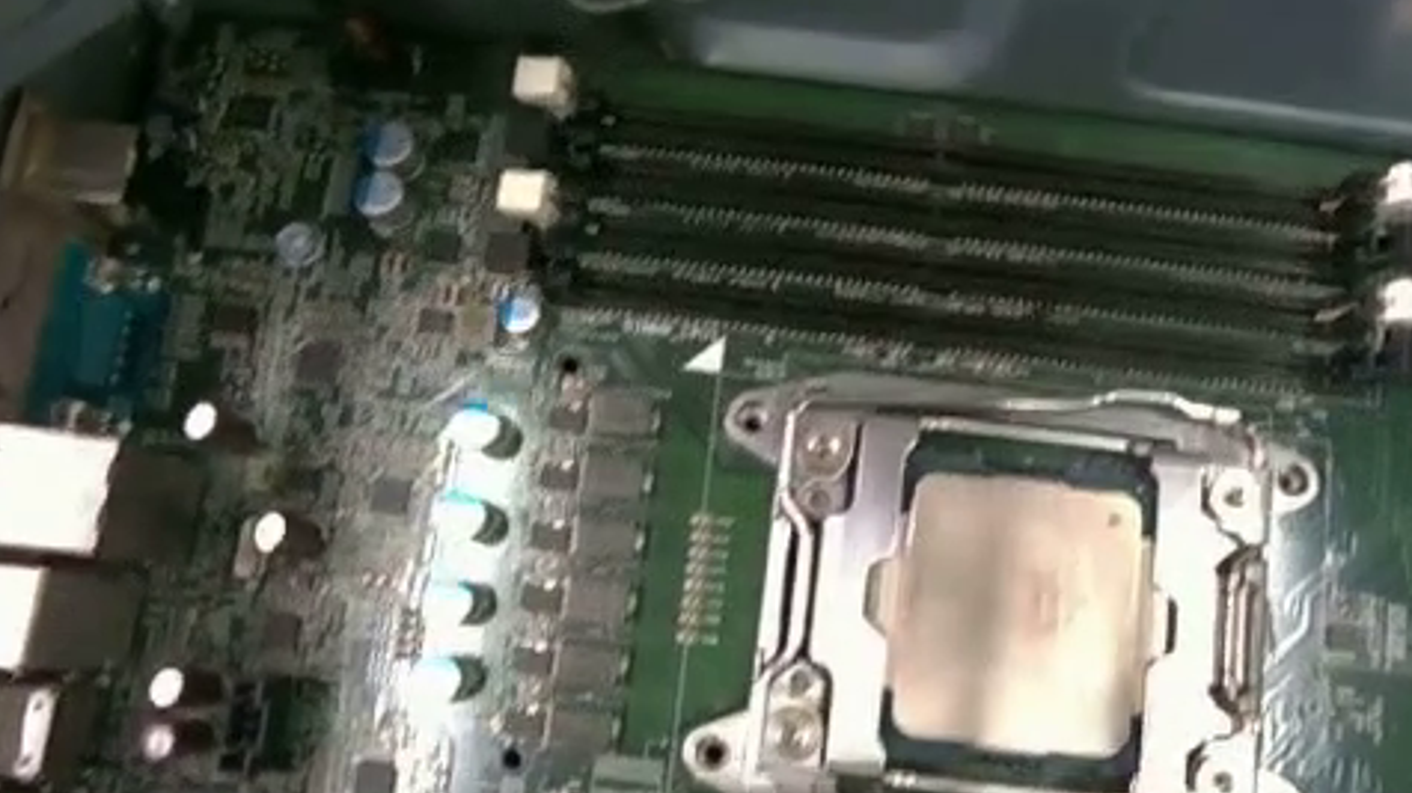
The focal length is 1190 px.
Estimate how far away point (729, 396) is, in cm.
20.2
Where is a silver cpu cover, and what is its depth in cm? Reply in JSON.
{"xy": [1015, 616], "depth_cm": 19.0}
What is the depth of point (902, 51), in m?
0.21
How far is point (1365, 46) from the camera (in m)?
0.19
